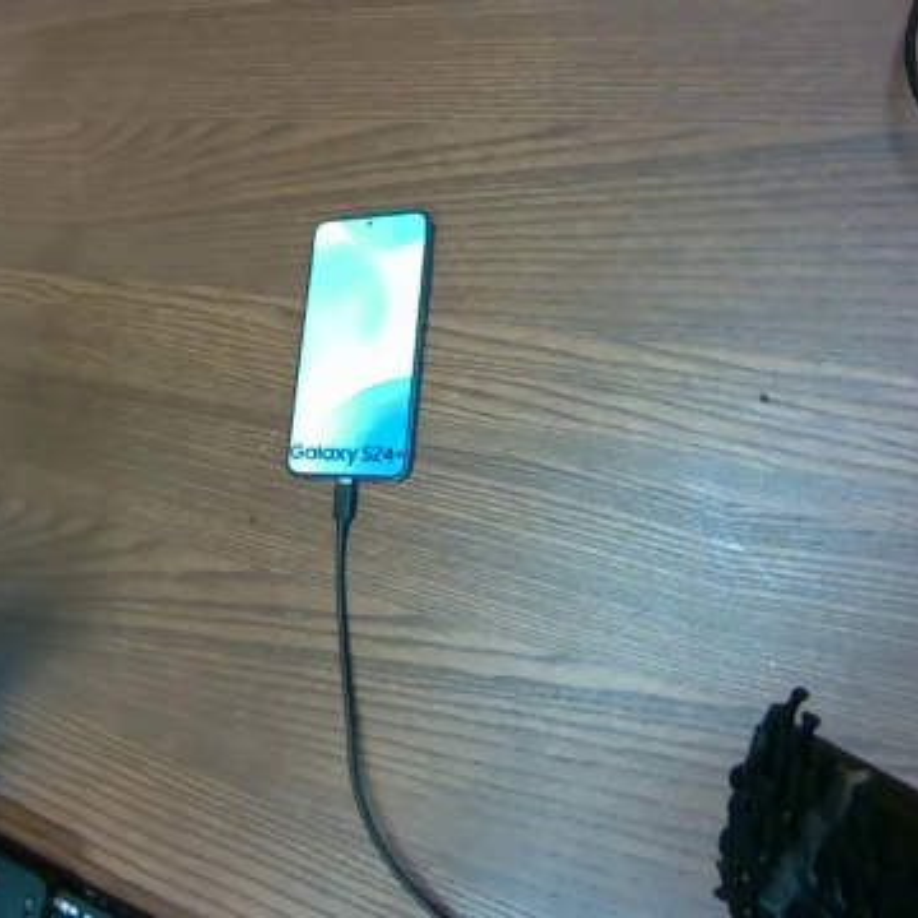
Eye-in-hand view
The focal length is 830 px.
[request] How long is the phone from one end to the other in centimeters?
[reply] 15.8 centimetres
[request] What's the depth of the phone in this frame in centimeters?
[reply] 48.9 centimetres
